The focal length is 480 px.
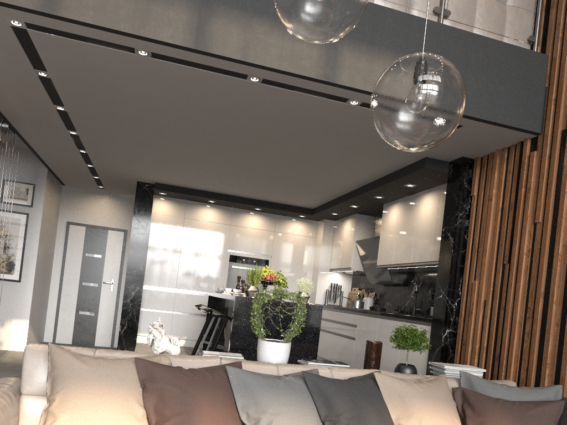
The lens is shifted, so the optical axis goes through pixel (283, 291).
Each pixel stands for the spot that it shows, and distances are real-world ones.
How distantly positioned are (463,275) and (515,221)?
2.40ft

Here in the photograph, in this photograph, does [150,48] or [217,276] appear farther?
[217,276]

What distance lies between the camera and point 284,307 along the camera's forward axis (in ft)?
15.8

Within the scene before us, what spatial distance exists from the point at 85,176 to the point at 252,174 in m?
2.85

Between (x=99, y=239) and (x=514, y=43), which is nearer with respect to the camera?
(x=514, y=43)

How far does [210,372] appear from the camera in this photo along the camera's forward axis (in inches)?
95.4

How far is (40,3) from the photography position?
9.03 ft

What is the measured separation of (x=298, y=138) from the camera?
14.5 feet

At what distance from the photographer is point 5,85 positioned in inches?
155

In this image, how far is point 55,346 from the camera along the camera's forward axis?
7.61 feet

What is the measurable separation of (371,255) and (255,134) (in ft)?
9.46

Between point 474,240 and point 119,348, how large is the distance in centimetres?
512

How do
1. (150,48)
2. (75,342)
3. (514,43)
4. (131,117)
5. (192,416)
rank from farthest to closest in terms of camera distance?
(75,342)
(131,117)
(514,43)
(150,48)
(192,416)

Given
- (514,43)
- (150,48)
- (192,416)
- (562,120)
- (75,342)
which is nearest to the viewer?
(192,416)

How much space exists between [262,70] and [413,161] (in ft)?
6.85

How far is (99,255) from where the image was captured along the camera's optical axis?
27.2 ft

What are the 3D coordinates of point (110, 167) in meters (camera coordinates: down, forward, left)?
(-1.65, 6.43, 2.30)

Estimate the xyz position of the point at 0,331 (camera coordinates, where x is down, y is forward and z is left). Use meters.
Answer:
(0.57, 6.86, 4.00)

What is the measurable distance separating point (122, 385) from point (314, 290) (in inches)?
233

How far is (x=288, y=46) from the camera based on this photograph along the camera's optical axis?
314cm

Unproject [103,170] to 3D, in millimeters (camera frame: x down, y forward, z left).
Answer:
(-1662, 6674, 2474)

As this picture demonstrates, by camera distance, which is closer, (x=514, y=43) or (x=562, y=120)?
(x=562, y=120)

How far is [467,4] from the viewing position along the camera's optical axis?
3.57 m
